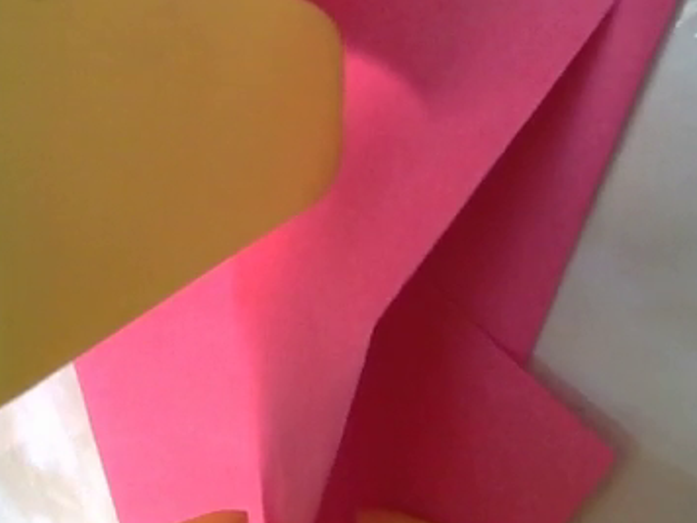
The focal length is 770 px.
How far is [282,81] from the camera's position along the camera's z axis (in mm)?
65

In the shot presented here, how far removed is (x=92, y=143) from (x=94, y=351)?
0.294 feet

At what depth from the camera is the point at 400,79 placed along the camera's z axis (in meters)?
0.075

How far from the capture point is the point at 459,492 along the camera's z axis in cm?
8.1

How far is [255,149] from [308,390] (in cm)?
4.0

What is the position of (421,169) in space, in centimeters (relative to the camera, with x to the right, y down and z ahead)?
(0.7, -0.9, 7.6)

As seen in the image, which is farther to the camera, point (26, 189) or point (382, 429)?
point (382, 429)

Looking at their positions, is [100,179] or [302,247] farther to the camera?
[302,247]

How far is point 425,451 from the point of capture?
3.26 inches

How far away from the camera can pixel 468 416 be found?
7.8cm

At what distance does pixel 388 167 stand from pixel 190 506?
7.1 centimetres

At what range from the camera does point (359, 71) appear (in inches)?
3.09

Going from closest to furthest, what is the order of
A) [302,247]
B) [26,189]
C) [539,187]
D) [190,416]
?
[26,189]
[539,187]
[302,247]
[190,416]

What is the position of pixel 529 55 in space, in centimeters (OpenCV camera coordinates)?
(1.5, -1.7, 6.6)

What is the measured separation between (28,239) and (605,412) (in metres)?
0.050

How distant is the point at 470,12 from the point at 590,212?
0.81 inches

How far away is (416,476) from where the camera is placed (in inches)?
3.34

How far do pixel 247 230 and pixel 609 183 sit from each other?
3.0 centimetres

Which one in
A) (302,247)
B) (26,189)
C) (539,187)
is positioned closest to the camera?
(26,189)

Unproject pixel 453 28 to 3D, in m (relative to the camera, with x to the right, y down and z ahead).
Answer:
(0.009, -0.021, 0.070)

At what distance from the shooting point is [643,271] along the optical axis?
0.064 metres

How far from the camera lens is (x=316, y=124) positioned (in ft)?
0.231
